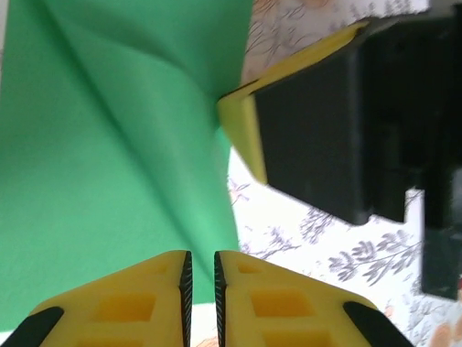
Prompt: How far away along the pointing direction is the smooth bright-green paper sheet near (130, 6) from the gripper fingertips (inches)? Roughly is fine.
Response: 3 in

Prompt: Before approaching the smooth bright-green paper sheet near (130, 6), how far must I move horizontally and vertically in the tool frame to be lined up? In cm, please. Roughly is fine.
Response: 3 cm to the left, 6 cm up

